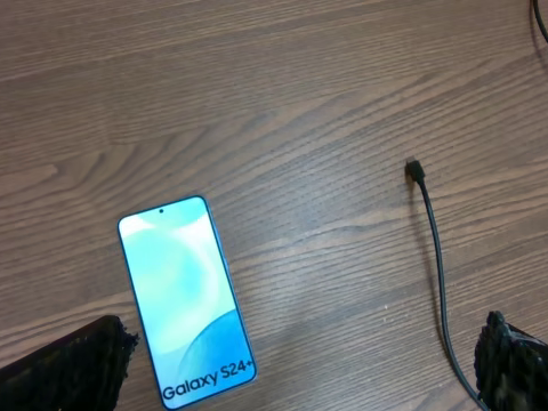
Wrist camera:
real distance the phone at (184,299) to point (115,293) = 57mm
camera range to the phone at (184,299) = 302mm
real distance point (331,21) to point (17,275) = 365mm
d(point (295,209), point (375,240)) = 78mm
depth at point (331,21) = 378mm
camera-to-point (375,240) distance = 329mm
